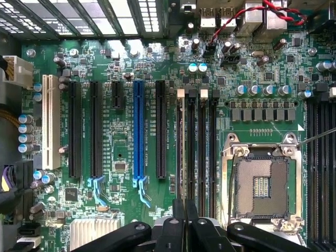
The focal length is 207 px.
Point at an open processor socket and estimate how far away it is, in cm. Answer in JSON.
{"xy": [260, 186], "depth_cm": 19.5}
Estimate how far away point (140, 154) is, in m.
0.193
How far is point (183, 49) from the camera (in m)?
0.198
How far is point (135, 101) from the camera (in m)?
0.190
